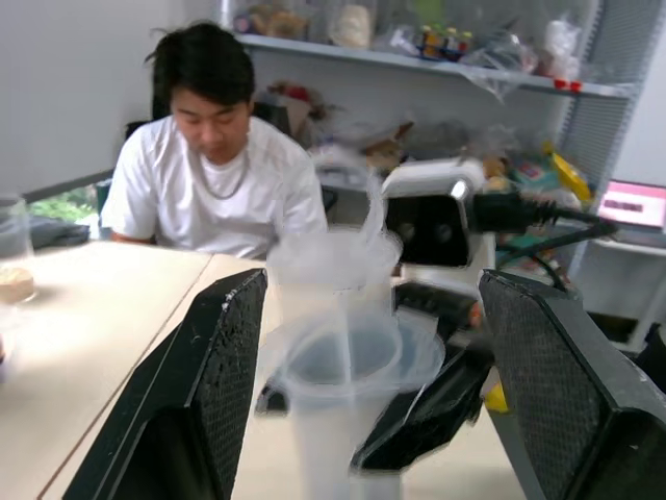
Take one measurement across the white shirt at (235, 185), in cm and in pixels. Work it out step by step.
True size ≈ 50.1 cm
Endpoints: (115, 169), (320, 197)
Size in pixels = √((320 - 115)² + (197 - 169)²) = 207 px
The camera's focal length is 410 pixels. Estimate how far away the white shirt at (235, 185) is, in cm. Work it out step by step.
Distance = focal length × true size / size in pixels = 410 × 50.1 / 207 = 99.2 cm
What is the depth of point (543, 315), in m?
0.073
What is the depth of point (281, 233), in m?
1.068
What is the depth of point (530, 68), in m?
1.388
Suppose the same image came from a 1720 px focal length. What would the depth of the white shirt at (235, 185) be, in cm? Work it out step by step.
Distance = focal length × true size / size in pixels = 1720 × 50.1 / 207 = 416.3 cm
